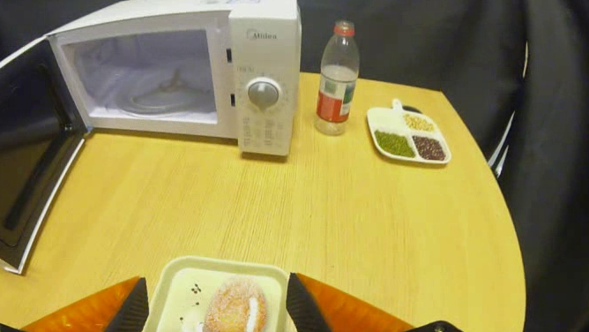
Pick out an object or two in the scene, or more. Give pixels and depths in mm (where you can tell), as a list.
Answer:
- small pale square tray (179, 313): 245 mm
- water bottle (336, 78)
- round sugared bun (234, 319): 209 mm
- white microwave oven (214, 71): 361 mm

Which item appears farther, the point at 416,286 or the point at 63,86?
the point at 63,86

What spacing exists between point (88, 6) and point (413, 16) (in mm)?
951

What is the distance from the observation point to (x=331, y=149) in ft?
1.545

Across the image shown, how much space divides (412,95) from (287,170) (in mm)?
427

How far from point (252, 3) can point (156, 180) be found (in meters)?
0.327

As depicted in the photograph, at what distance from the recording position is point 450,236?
0.356 meters

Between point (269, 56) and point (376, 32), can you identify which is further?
point (376, 32)

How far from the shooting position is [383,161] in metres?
0.460

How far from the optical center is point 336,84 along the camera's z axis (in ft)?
1.388

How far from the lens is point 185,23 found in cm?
30.1

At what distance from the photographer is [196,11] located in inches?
11.41

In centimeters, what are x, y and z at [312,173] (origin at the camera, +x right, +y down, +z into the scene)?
(2.8, 1.3, 42.7)

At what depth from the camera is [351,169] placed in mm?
437

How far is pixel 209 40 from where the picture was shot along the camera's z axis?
32.4 cm

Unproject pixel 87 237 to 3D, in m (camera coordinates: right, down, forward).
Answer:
(-0.268, 0.113, 0.289)

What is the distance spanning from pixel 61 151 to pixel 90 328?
0.427m

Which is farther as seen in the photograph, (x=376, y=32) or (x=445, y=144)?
(x=376, y=32)
